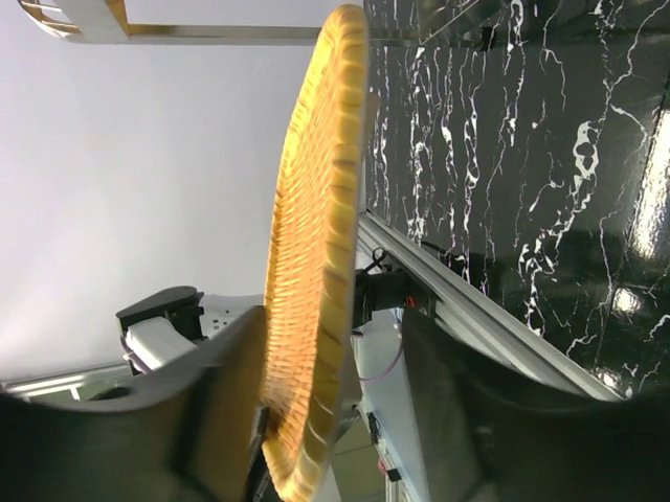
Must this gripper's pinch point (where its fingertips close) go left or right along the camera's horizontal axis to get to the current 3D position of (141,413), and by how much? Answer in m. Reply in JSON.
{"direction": "left", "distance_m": 0.023}

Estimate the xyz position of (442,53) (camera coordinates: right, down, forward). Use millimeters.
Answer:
(128, -249, 503)

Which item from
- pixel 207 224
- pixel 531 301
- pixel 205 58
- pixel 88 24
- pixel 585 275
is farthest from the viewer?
pixel 207 224

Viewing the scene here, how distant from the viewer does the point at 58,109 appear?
2.413 ft

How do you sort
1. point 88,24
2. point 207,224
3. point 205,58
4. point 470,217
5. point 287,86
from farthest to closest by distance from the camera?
point 207,224, point 287,86, point 205,58, point 470,217, point 88,24

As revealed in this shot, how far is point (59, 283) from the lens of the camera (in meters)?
0.852

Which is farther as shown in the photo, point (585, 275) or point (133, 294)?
point (133, 294)

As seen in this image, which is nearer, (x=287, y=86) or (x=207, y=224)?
(x=287, y=86)

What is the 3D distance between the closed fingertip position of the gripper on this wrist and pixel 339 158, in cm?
5.6

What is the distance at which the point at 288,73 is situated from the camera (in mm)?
814

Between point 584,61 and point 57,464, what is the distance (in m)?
0.386

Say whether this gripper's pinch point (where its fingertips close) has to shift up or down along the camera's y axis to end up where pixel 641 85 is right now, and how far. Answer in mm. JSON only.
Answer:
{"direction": "up", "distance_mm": 134}

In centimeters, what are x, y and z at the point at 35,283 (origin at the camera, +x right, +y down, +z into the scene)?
(-63.0, 5.9, 83.9)

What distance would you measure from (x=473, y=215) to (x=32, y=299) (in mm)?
892

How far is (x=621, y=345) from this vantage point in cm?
31.3

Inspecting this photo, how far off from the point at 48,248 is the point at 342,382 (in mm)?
918

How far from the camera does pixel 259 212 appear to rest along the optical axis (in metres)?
0.905

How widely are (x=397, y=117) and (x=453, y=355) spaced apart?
0.620 meters

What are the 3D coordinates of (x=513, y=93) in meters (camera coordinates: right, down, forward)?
(0.168, -0.156, 0.391)

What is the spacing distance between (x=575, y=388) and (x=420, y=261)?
1.026ft

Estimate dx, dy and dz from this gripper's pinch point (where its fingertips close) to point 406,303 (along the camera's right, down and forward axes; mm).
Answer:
(114, 61, 534)

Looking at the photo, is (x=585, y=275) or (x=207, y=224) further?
(x=207, y=224)

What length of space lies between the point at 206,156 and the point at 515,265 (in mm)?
645

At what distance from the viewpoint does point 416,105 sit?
0.587m

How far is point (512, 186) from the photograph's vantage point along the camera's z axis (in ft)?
1.348

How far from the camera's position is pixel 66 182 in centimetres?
78.3

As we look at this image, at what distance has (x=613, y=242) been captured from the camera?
0.308 m
